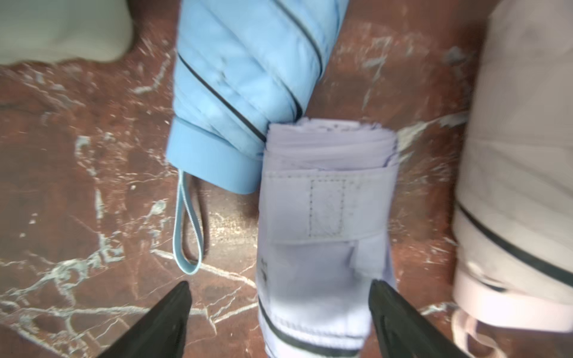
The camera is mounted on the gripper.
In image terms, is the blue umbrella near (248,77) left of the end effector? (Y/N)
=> Y
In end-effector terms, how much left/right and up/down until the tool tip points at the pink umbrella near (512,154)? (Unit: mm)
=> Right by 100 millimetres, up by 56 millimetres
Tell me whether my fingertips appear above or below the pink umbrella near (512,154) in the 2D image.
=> Below
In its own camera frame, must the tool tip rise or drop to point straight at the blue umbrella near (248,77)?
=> Up
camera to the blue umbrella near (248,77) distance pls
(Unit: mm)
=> Around 86 millimetres
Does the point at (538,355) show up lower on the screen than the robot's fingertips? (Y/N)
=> Y
